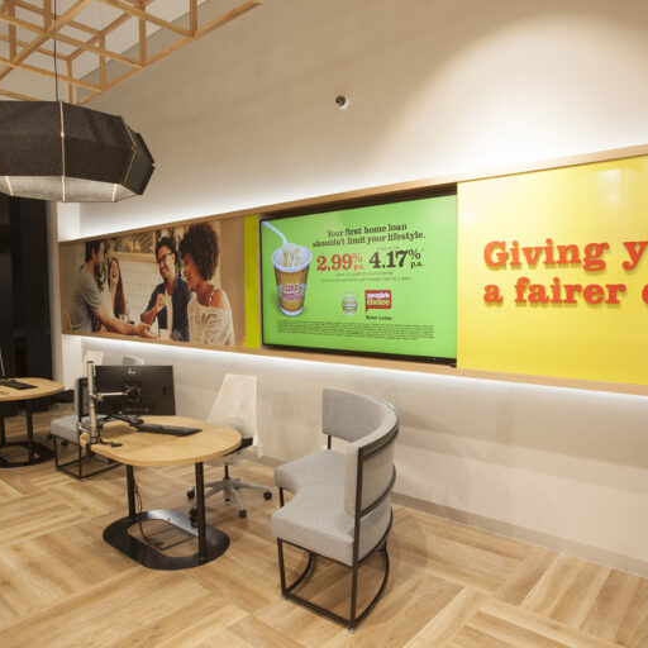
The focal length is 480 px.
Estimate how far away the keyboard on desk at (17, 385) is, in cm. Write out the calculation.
Edge pixels: (3, 380), (35, 388)
Real size ≈ 38.1 cm
Size in pixels = sqrt((35 - 3)^2 + (388 - 380)^2) = 33 px
Distance from the camera = focal length * real size / size in pixels = 480 * 38.1 / 33 = 554.2 cm
